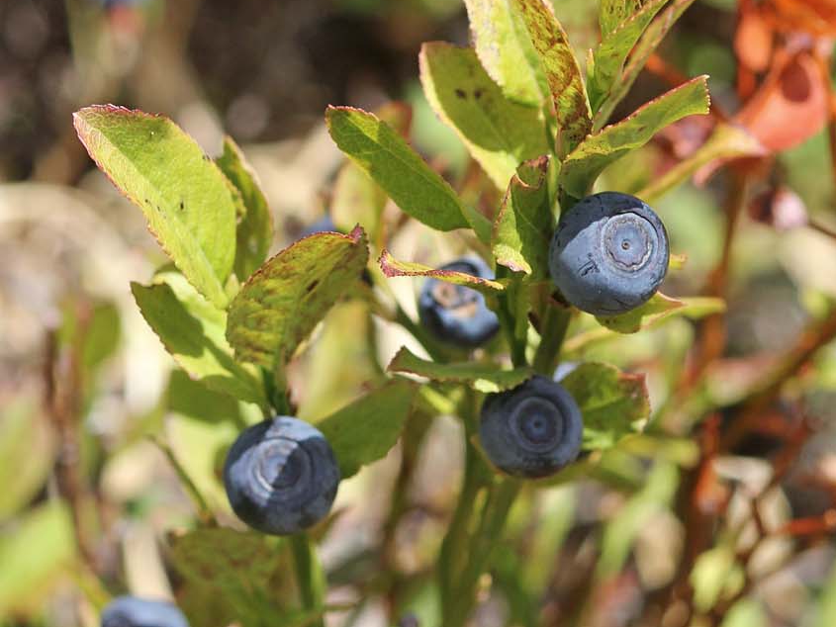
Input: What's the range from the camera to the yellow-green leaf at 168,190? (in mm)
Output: 140
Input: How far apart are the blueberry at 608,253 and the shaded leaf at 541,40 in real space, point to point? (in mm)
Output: 14
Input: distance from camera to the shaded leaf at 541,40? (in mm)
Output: 132
